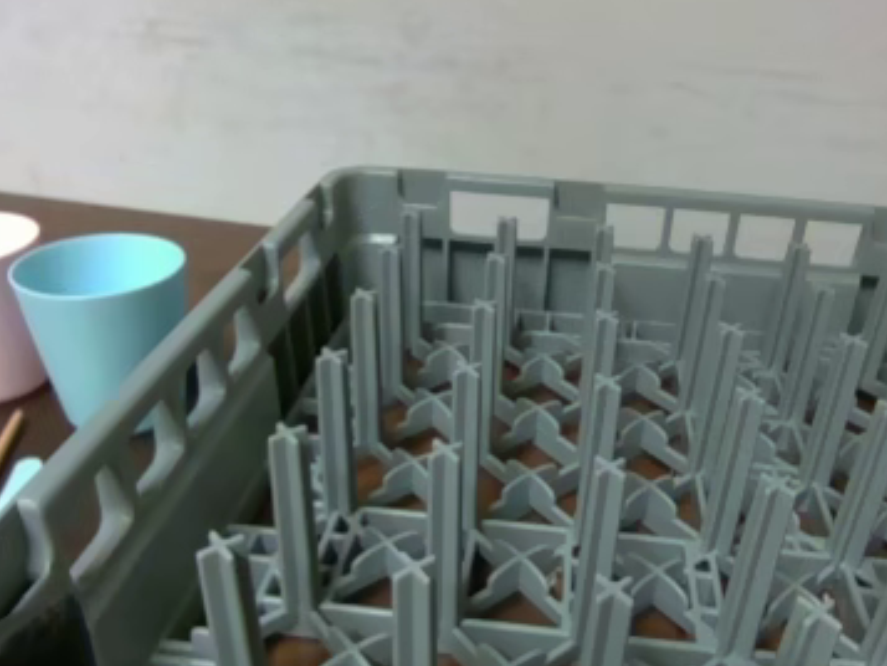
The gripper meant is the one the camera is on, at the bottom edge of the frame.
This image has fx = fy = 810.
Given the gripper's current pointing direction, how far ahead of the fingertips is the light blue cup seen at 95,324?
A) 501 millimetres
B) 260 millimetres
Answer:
B)
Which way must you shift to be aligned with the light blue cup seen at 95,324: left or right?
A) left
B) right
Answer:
A)
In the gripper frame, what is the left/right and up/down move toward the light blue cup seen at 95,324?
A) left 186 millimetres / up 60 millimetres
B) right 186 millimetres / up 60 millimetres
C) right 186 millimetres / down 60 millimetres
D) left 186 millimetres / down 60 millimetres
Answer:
D)
